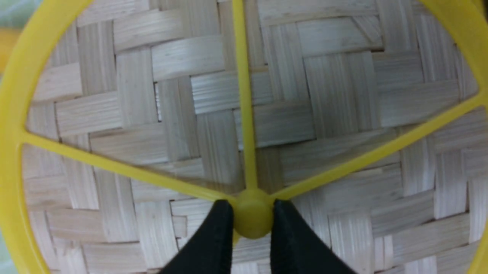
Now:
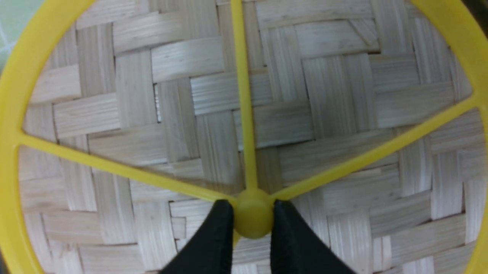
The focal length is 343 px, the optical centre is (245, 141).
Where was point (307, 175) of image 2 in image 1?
moved
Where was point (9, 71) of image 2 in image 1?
moved
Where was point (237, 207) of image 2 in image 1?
on the gripper
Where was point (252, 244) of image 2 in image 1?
moved
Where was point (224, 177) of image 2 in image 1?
moved
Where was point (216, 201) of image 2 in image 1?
on the gripper
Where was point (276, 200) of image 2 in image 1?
on the gripper
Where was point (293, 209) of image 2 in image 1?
on the gripper
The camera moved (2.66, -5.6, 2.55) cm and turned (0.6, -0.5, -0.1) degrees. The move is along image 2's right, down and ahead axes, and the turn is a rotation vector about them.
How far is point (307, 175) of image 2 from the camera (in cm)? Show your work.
In image 1: it moved, so can't triangulate
Estimated depth ~ 12.7 cm
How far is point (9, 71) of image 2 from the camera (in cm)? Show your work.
In image 1: it moved, so can't triangulate
Estimated depth ~ 12.3 cm
